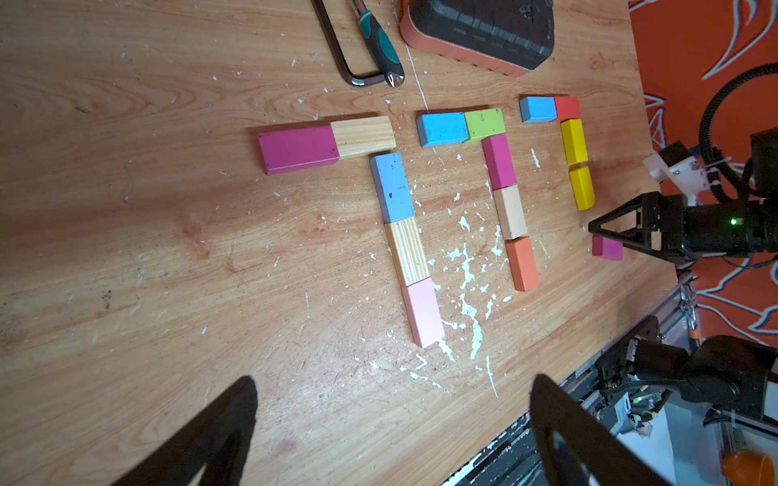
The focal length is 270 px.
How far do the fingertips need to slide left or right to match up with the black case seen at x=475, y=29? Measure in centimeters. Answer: 8.3 to the right
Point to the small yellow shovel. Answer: Not in this picture.
